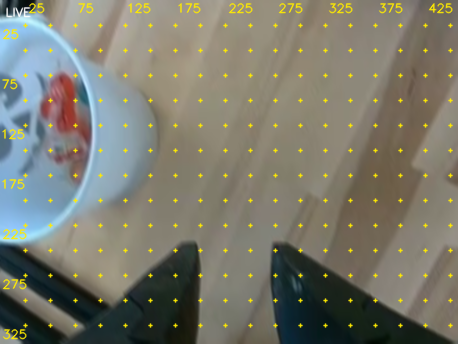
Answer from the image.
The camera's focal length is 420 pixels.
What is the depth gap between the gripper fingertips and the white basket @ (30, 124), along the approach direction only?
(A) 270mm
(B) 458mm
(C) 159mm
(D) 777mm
A
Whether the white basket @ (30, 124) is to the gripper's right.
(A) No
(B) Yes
A
